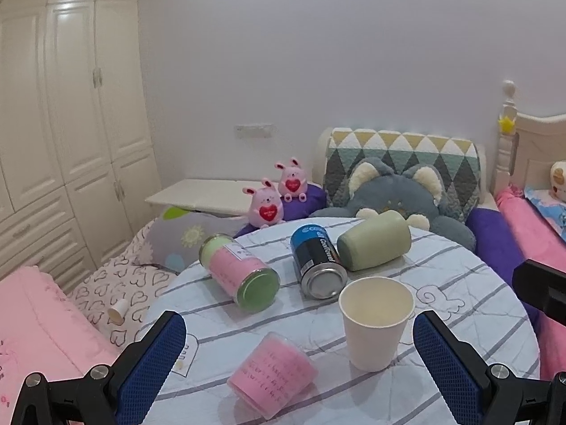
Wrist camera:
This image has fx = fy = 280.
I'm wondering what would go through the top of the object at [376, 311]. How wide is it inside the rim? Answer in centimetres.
7
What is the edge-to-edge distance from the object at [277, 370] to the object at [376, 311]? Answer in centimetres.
4
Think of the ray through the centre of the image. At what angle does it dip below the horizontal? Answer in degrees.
24
